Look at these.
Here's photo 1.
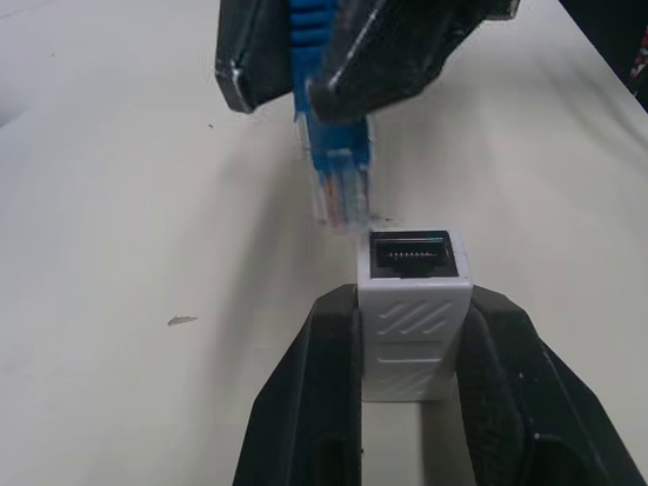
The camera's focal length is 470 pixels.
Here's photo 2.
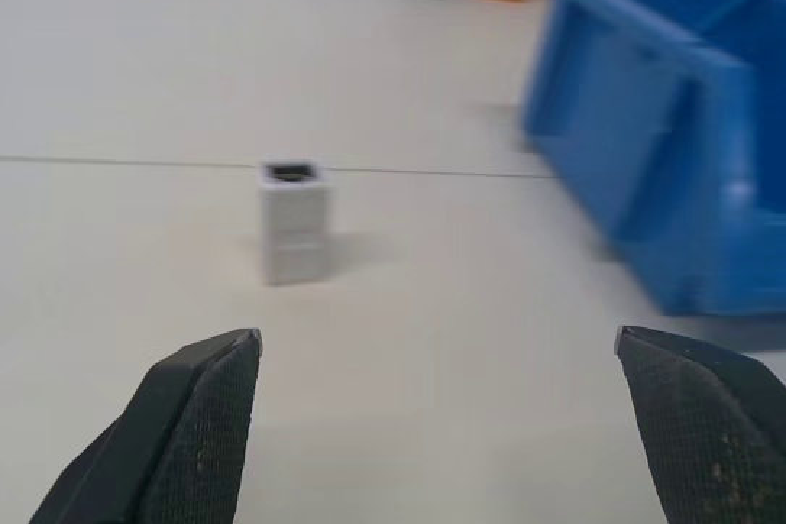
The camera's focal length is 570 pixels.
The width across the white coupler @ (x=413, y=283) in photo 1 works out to 1.8 cm.
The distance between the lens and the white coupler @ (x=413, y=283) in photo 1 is 7.9 cm.
